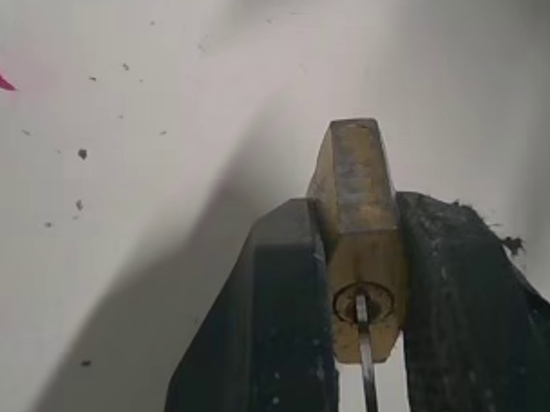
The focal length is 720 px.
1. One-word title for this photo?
Gripping
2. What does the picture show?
Two dark gripper fingers hold a worn, brass-coloured block with a thin silver strip sticking out of it, above a pale surface with dark specks.
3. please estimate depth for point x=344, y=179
9.5 cm
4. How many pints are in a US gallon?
There are 8 US pints in a US gallon.
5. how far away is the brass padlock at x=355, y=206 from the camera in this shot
9.2 cm
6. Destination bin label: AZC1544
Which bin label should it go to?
It should go to bin AZC1544.
